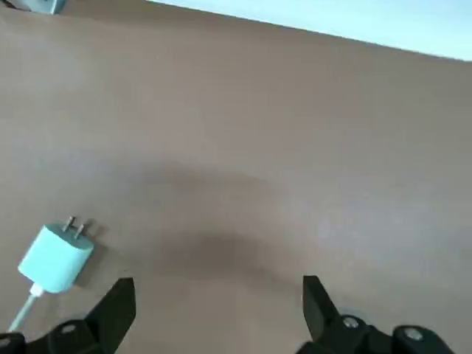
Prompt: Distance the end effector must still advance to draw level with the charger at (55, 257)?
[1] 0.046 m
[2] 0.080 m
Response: [2] 0.080 m

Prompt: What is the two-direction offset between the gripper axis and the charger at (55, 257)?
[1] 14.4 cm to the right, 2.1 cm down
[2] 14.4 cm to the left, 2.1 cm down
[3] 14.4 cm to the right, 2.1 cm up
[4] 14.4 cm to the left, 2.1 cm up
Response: [2] 14.4 cm to the left, 2.1 cm down

